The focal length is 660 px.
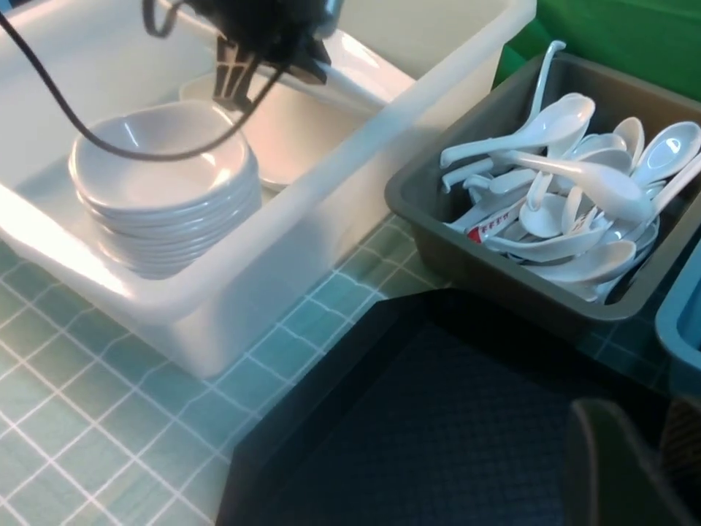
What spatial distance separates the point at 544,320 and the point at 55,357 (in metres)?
0.411

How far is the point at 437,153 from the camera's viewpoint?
0.594m

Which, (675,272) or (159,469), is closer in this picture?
(159,469)

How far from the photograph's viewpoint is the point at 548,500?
0.464 meters

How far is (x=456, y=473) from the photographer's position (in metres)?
0.482

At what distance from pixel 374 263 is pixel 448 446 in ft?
0.663

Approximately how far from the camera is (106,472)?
1.657 feet

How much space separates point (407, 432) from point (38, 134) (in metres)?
0.508

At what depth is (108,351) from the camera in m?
0.581

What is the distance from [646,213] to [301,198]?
29.5 centimetres

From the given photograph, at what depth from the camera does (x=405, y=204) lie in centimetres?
55.0

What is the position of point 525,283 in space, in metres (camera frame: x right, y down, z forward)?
(0.132, 0.015, 0.492)

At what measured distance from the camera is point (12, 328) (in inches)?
23.79

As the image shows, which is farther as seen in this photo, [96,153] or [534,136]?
[534,136]

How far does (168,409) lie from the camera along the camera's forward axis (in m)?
0.538

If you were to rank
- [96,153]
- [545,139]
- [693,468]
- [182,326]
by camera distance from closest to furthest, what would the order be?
[693,468]
[182,326]
[96,153]
[545,139]

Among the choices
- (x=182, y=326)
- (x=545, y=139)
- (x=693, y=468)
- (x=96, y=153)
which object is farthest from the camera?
(x=545, y=139)

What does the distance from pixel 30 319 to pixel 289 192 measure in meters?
0.287

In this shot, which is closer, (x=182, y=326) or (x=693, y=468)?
(x=693, y=468)

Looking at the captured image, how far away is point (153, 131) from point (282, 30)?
0.471 ft

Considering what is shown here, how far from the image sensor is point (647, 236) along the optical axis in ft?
1.892

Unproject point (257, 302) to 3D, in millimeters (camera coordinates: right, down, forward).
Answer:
(-74, 31, 534)

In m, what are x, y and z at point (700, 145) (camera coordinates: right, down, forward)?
(0.329, -0.111, 0.605)
